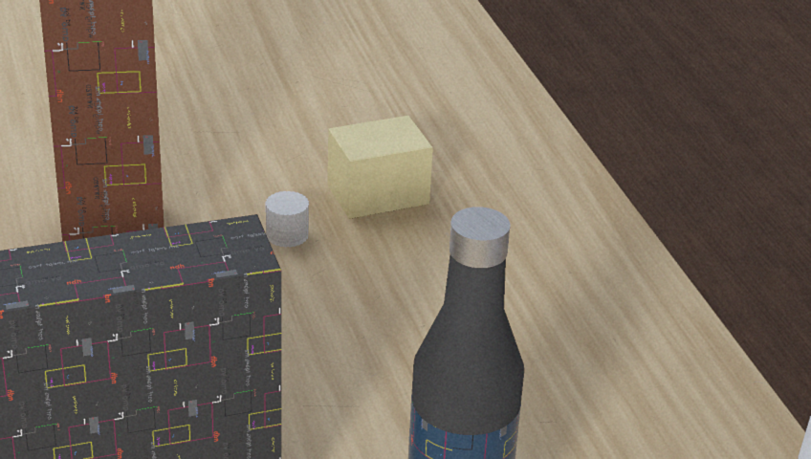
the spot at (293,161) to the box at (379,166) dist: 0.108 metres
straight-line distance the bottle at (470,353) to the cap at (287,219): 0.368 metres
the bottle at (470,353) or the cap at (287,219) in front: the bottle
